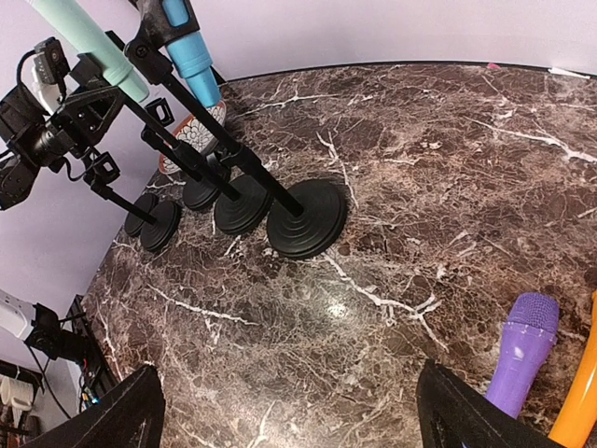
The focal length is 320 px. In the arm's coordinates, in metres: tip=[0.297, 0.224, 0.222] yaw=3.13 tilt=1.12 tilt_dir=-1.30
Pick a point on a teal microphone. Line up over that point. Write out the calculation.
Teal microphone: at (62, 14)
Spot straight below the gripper: (409, 398)
Gap right in the image: about -0.156 m
Gap up in the image: about 0.262 m
Image right, in the arm's axes = (cos(yaw), sin(yaw)) = (cos(3.13), sin(3.13)) = (-1.000, 0.012)
Image up, in the arm's axes = (-sin(yaw), cos(yaw)) = (-0.012, -1.000)
Move = gap right * image right + gap up * image up = -0.156 * (-1.000, 0.012) + 0.262 * (-0.012, -1.000) = (0.153, -0.264) m
New position = tip + move = (0.297, 0.224) + (0.153, -0.264) = (0.450, -0.040) m
Length of the move = sqrt(0.153^2 + (-0.264)^2) = 0.305 m
Lined up to begin with (within 0.02 m)? 0.305 >= 0.02, so no
